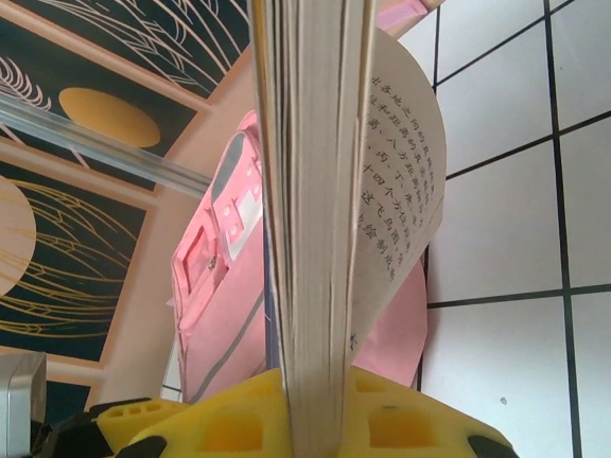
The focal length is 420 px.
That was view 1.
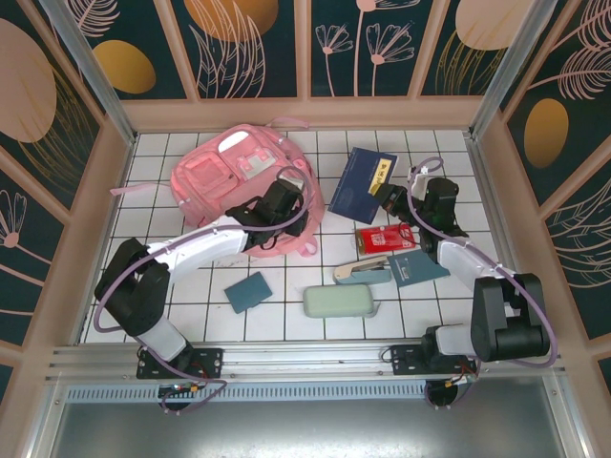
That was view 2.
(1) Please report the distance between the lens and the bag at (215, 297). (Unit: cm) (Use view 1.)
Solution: 46.6
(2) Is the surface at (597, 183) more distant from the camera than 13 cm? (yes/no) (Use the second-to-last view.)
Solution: Yes.
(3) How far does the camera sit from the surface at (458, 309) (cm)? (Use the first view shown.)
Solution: 27.7
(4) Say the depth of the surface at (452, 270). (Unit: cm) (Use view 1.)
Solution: 29.2
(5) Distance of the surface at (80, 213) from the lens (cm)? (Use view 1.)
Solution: 79.7
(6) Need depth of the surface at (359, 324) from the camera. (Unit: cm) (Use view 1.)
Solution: 9.3
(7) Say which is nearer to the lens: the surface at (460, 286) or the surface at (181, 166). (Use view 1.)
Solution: surface at (460, 286)
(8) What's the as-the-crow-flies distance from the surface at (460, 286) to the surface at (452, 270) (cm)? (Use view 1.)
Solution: 1.4
